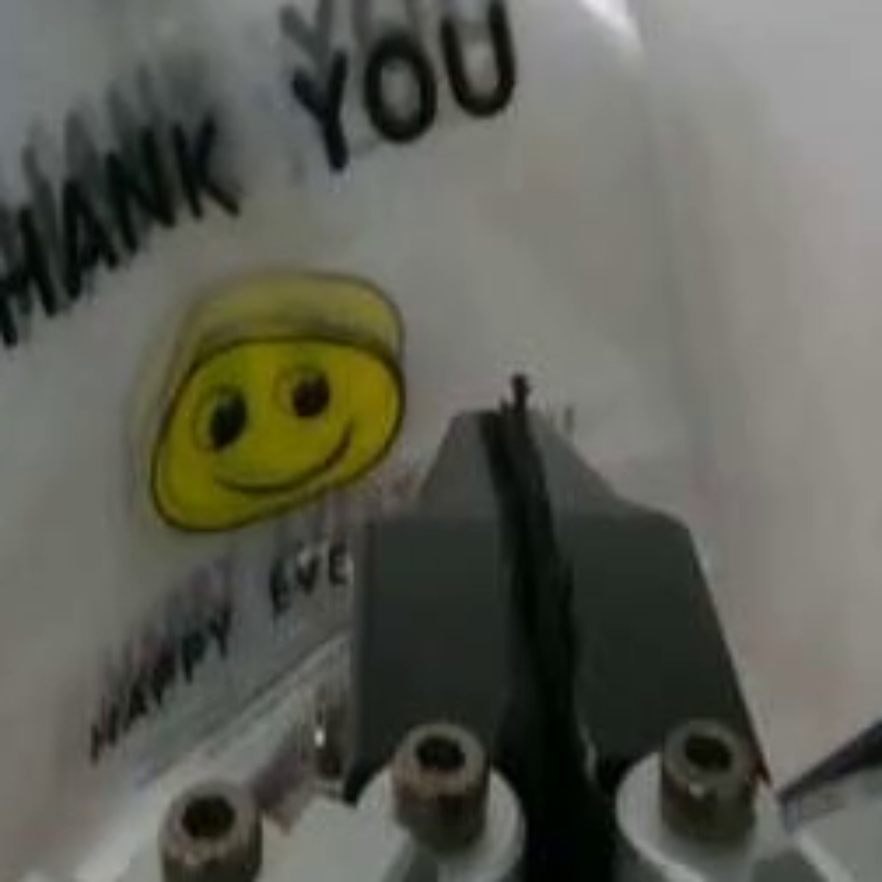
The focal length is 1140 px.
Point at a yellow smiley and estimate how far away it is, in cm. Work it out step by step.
Pixel: (281, 411)
Endpoints: (166, 402), (400, 402)
Apparent span = 400 − 166 = 234 px
Real span ≈ 9.1 cm
Distance from the camera = focal length × real span / apparent span = 1140 × 9.1 / 234 = 44.3 cm
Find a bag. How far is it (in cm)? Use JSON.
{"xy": [187, 190], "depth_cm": 41.9}
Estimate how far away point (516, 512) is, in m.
0.126
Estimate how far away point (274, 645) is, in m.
0.478
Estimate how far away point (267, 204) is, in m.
0.423
